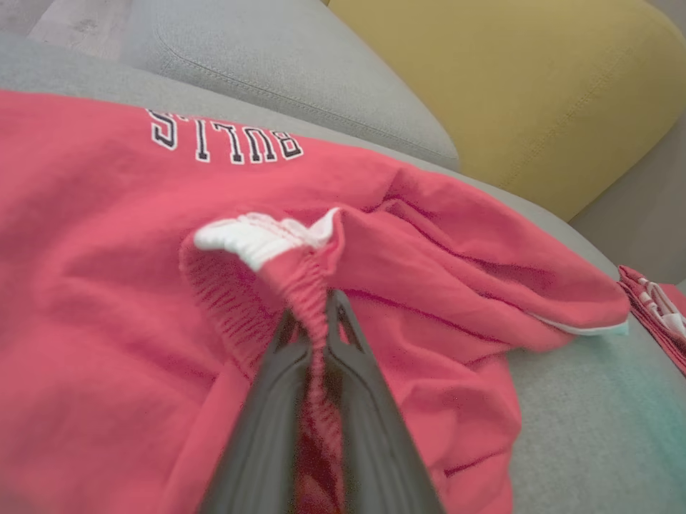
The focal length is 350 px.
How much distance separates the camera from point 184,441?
80 millimetres

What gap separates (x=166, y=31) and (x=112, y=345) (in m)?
0.470

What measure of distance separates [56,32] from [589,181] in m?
1.408

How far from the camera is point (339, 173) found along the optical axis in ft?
0.514

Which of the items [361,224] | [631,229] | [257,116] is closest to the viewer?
[361,224]

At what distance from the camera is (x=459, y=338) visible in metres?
0.147

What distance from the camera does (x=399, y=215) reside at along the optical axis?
18.5cm

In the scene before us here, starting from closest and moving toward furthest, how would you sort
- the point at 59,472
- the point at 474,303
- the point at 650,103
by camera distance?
the point at 59,472 → the point at 474,303 → the point at 650,103

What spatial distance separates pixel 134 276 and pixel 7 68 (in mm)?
158

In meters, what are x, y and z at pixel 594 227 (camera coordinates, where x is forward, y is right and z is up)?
(0.816, 0.560, 0.066)

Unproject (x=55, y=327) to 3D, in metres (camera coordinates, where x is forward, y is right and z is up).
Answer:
(0.079, -0.071, -0.017)

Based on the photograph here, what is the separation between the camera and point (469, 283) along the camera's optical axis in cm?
17.1

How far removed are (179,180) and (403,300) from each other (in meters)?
0.091

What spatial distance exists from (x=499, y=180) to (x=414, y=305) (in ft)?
2.103

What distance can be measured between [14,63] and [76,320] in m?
0.173

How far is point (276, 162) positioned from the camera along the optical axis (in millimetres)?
145

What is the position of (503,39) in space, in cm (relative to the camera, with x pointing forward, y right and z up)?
(70.0, 30.7, 41.8)

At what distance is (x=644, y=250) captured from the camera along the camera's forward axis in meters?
0.741

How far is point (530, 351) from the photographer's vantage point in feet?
0.637

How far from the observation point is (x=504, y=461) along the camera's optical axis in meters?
0.116

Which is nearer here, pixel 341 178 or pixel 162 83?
pixel 341 178

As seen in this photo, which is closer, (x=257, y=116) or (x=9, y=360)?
(x=9, y=360)
